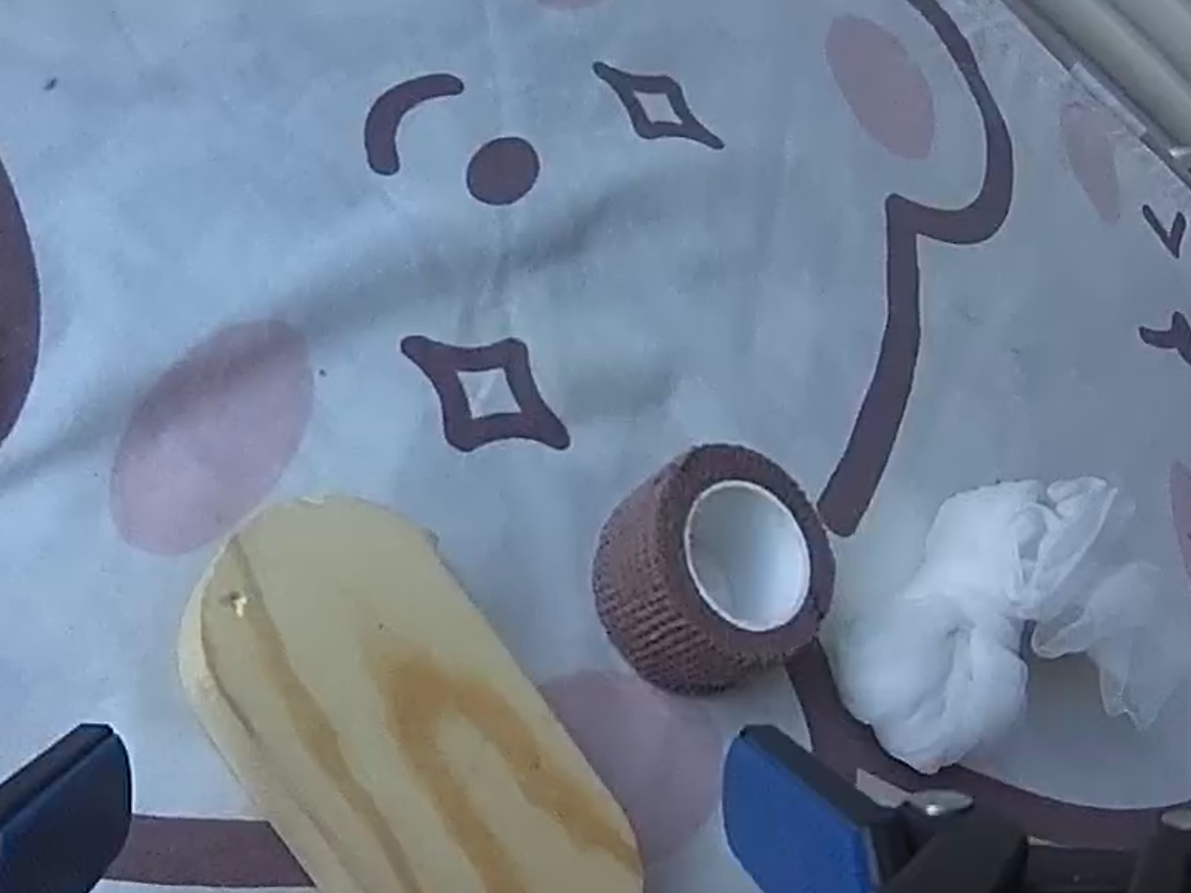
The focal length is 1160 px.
- If the photo were cut along a vertical line running between the white tissue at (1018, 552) and the brown bandage roll, which piece would hold the brown bandage roll, the left or right one?
= left
- Coming at the brown bandage roll from the same side as the white tissue: is that the right or left in the camera image?
= right
